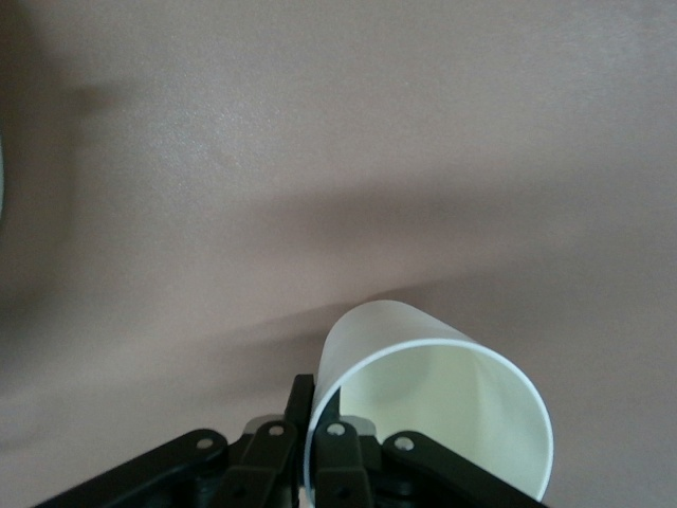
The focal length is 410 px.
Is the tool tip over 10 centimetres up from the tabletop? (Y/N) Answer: N.
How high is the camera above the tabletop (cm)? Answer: 20.6 centimetres.
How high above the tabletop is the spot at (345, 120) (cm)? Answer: 0.0 centimetres.
